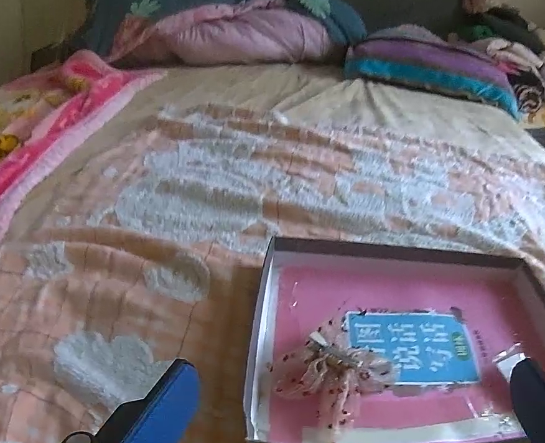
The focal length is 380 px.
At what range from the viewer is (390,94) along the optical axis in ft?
3.464

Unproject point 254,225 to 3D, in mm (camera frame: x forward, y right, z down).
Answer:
(473, -23, 5)

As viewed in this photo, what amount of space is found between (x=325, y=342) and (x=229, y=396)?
0.090 meters

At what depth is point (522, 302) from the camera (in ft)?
1.201

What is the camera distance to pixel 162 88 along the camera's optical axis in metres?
1.018

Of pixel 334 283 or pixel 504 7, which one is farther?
pixel 504 7

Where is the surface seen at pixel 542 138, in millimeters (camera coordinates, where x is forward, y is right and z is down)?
(1392, 1187, -414)

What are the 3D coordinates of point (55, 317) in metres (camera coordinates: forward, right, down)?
(0.344, -0.230, 0.089)

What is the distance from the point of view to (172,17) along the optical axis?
3.612 feet

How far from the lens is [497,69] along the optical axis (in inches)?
43.90

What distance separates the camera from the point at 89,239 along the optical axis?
1.398 ft

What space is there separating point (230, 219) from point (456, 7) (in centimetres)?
192.4

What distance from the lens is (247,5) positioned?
1.222 m

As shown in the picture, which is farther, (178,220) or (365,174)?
(365,174)

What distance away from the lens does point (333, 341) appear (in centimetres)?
29.9

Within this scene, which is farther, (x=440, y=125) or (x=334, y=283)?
(x=440, y=125)

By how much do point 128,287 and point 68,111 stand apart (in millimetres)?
616

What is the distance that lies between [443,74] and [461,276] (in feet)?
3.101

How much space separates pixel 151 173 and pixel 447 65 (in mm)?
1006

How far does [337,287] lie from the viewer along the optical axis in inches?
15.31

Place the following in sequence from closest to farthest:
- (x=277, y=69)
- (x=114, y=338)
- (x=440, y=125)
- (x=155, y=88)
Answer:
(x=114, y=338), (x=440, y=125), (x=155, y=88), (x=277, y=69)

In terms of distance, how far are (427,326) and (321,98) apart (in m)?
0.741

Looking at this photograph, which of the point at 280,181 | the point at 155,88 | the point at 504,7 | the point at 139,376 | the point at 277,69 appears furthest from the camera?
the point at 504,7
